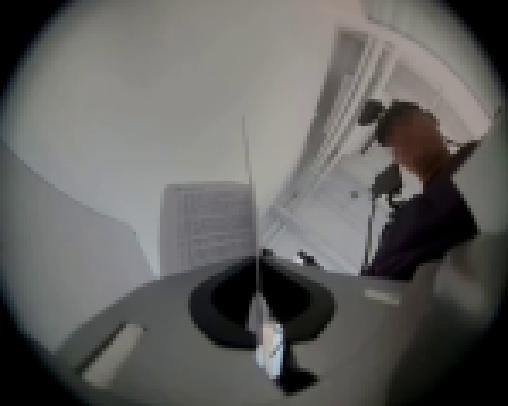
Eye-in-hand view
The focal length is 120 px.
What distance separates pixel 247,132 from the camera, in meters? 0.57 metres.
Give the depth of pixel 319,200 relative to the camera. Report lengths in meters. 2.42 metres.
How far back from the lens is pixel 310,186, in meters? 2.04 metres.
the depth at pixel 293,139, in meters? 1.09 metres.
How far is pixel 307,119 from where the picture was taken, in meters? 1.04 metres.
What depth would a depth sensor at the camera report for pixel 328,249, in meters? 1.83 metres.
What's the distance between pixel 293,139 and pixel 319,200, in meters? 1.78 metres.
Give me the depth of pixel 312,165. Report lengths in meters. 1.68 metres.
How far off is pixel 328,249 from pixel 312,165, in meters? 1.47 metres.
